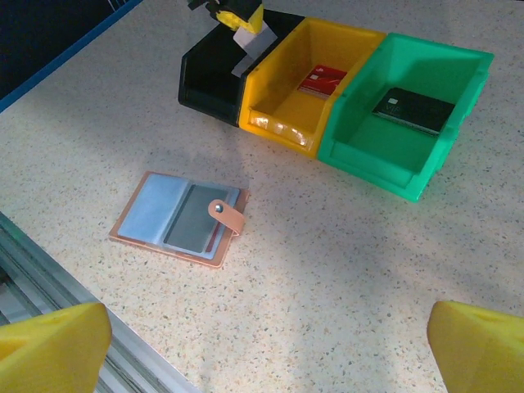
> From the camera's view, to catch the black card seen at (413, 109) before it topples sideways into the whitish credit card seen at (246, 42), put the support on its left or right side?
Left.
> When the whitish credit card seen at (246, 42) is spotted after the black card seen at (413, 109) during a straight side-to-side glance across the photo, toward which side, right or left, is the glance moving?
Left.
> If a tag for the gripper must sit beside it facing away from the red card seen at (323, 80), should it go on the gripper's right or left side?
Left.
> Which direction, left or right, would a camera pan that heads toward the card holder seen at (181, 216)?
Left.
